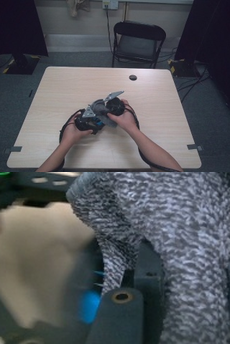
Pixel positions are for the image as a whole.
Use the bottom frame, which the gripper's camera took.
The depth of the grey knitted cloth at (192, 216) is 7.3 centimeters.
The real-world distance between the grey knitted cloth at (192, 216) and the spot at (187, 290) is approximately 2.2 centimeters.
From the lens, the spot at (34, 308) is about 18.2 centimeters away.
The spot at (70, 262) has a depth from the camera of 19.0 centimeters.
